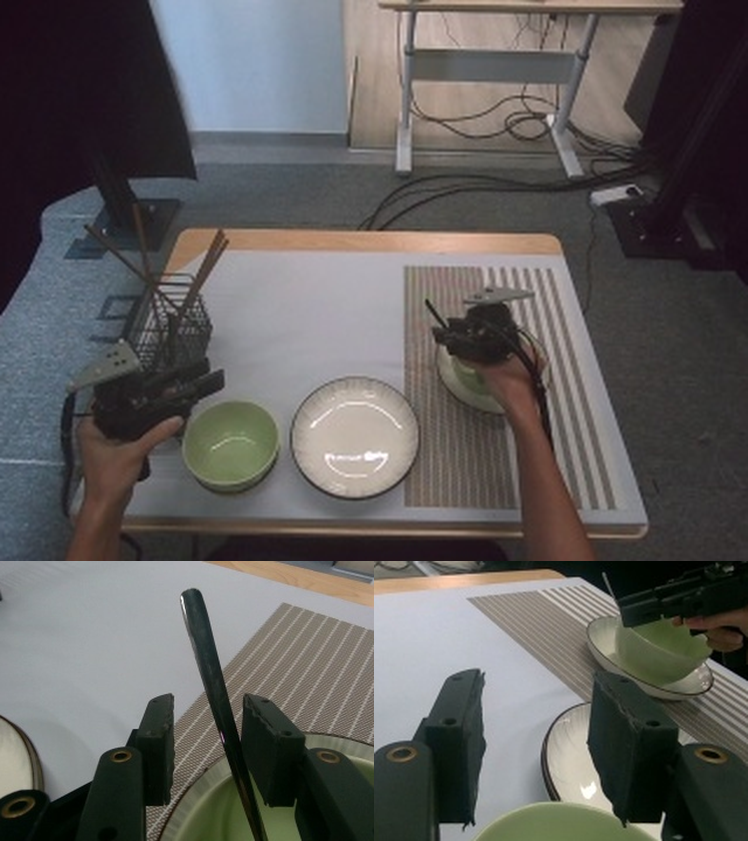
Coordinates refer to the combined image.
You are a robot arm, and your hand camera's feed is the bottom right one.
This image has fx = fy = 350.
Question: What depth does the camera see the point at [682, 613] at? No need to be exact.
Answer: It's 374 millimetres away.

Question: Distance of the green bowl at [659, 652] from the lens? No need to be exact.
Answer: The green bowl at [659, 652] sits about 420 millimetres away.

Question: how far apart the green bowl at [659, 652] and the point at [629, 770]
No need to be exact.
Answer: Best guess: 356 millimetres.

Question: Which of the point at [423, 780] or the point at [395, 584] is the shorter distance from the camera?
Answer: Pretty sure it's the point at [423, 780].

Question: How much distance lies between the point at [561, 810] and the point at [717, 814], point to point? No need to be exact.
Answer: About 133 millimetres, straight-line.

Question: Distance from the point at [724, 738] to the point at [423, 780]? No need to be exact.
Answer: Straight line: 451 millimetres.

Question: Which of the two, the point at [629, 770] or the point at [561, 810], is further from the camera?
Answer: I think the point at [561, 810].

